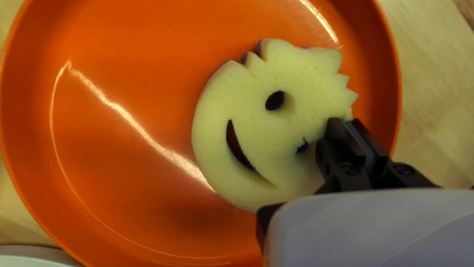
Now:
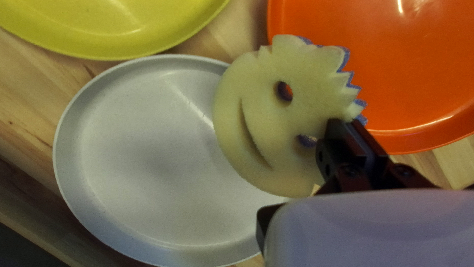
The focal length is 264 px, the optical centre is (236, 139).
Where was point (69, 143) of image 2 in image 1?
out of view
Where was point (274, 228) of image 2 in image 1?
on the gripper
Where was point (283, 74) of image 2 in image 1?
moved
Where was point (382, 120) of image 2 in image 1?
[235, 246]
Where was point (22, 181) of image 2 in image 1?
out of view
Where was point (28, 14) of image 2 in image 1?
out of view
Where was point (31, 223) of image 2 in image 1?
out of view
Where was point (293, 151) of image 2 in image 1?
moved
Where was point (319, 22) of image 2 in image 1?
[112, 173]
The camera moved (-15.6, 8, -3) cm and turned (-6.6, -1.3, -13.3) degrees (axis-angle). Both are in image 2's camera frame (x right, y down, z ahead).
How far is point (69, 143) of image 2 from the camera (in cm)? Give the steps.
Match in image 1: out of view, so can't triangulate
Depth by eye ≈ 25.0 cm
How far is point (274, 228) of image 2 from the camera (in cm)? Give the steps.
Match in image 1: it moves with the camera, so can't triangulate
Depth by eye ≈ 7.5 cm
